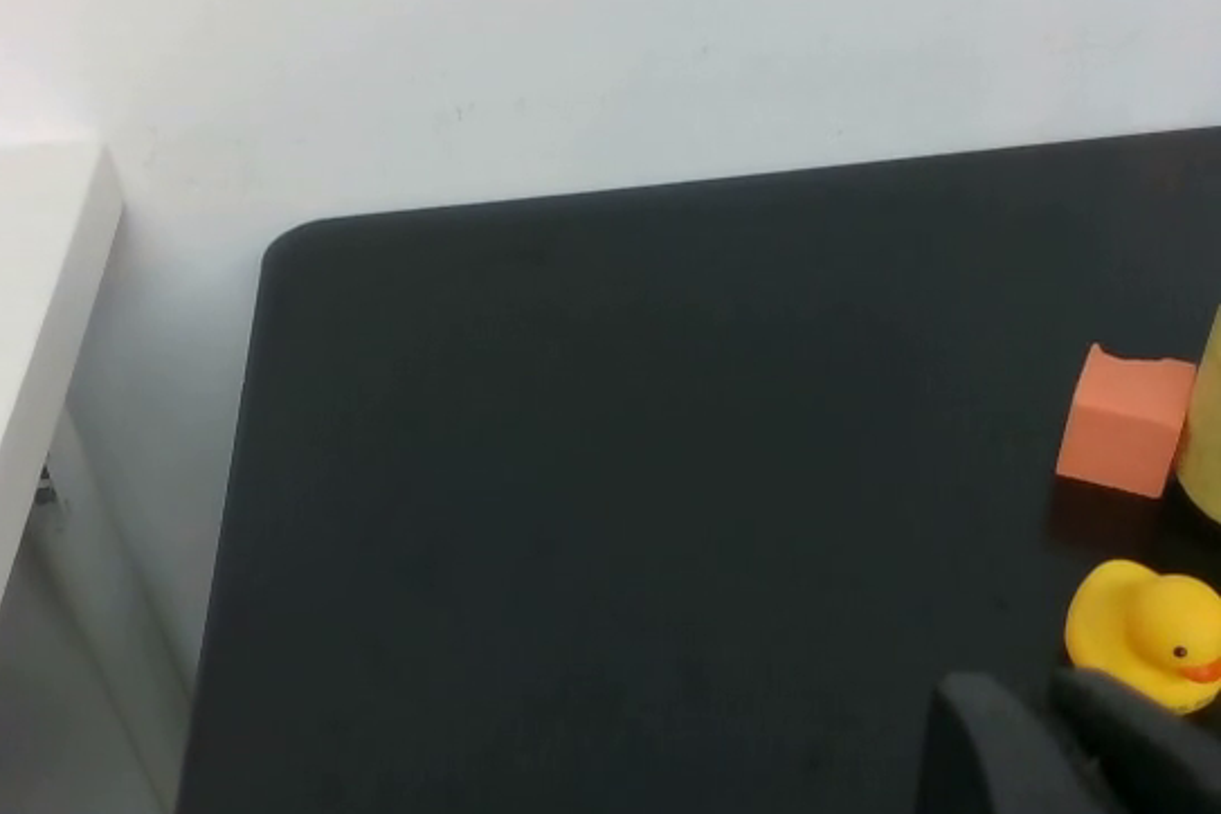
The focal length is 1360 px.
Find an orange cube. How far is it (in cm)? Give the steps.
Position in the image: (1127, 405)
Endpoints: (1109, 487), (1141, 361)
Span in the image = √((1141 - 1109)² + (487 - 361)²) = 130 px
Actual span ≈ 5.1 cm
Depth = focal length · actual span / span in the image = 1360 · 5.1 / 130 = 53.4 cm
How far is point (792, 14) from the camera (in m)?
0.701
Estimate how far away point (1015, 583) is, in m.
0.508
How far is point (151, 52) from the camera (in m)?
0.708
